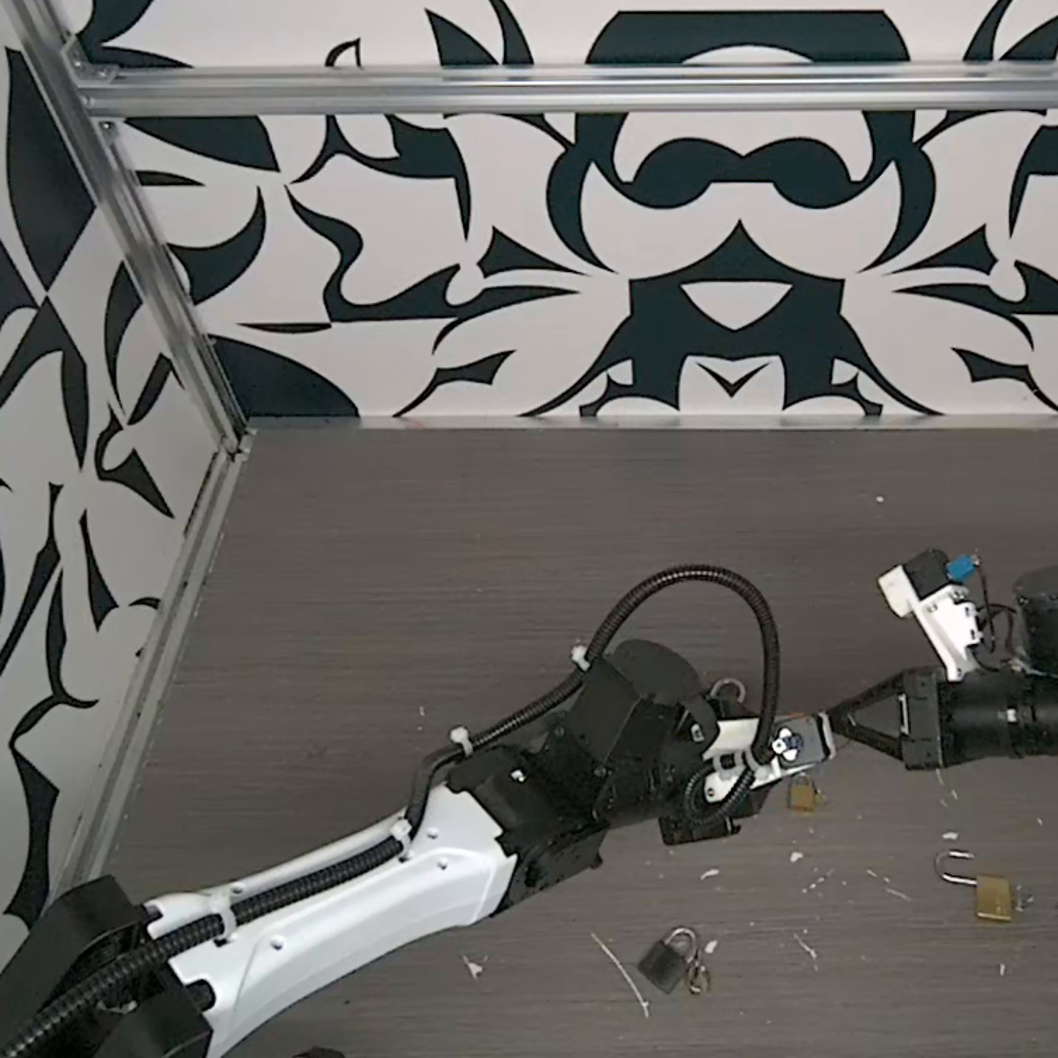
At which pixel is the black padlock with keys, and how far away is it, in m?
(675, 963), 0.850 m
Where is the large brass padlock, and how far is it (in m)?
(994, 895), 0.882 m
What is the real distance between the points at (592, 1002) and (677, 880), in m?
0.12
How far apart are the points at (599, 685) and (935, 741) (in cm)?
22.8
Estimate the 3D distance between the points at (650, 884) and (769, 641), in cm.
36.0
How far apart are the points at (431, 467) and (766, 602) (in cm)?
73.0
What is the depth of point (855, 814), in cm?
93.9
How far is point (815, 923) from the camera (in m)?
0.88
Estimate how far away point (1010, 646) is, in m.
0.70
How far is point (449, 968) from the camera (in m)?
0.85
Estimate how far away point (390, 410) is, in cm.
128.5
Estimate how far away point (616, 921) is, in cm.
87.8
